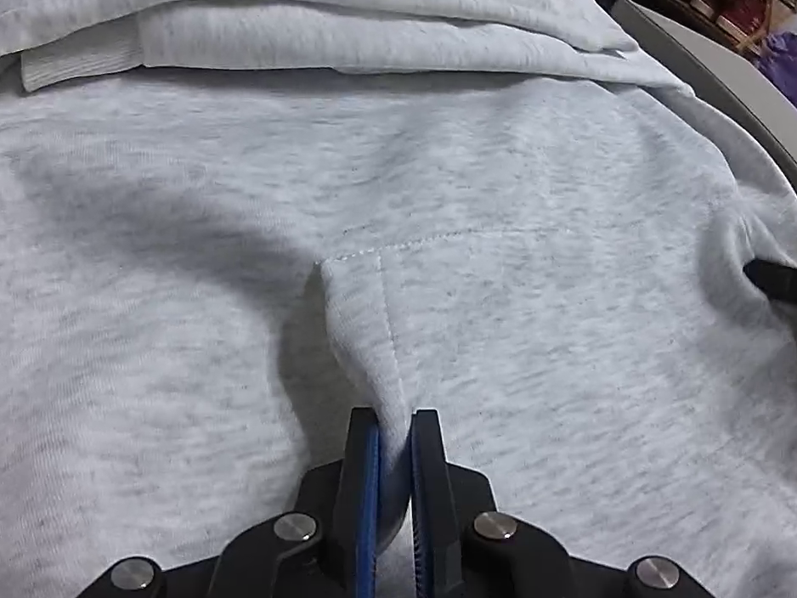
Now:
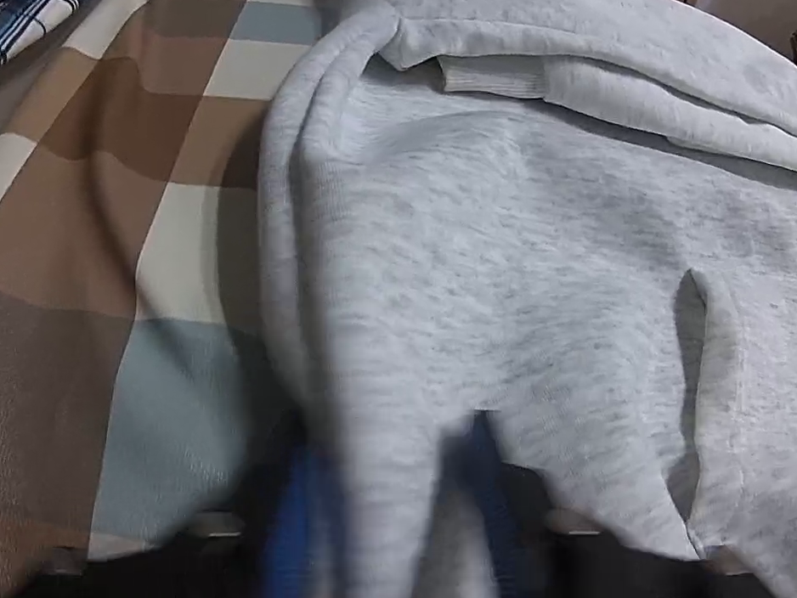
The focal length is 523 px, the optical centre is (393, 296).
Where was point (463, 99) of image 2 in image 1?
[45, 97]
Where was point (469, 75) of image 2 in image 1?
[49, 65]
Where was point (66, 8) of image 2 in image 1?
out of view
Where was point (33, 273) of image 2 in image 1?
out of view
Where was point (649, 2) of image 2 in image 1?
out of view
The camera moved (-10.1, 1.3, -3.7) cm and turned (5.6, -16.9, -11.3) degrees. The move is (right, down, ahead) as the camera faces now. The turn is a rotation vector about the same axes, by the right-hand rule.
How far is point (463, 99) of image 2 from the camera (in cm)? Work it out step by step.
Match in image 1: (45, 97)
Lens distortion: too large to triangulate
Depth by eye ≈ 23.5 cm
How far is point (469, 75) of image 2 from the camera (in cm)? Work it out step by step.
Match in image 1: (49, 65)
Lens distortion: too large to triangulate
Depth by eye ≈ 23.3 cm
